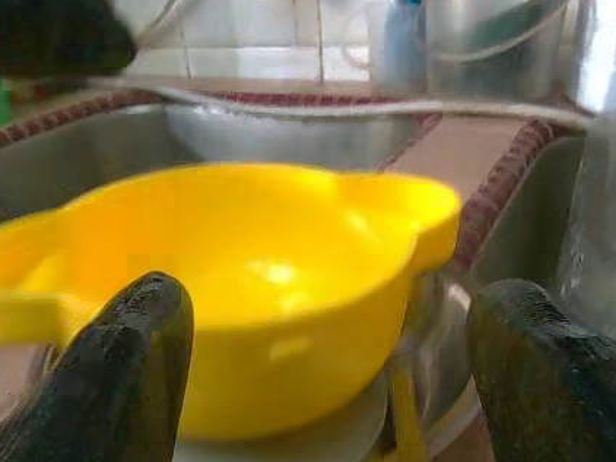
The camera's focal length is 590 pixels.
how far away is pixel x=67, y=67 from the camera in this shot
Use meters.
About 0.182 meters

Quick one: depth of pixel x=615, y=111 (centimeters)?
About 44.5 centimeters

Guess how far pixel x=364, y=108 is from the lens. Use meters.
About 0.547 meters

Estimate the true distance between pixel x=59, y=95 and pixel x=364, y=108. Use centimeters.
About 40.1 centimeters

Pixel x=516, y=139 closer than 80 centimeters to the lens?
Yes

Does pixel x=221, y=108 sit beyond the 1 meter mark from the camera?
No

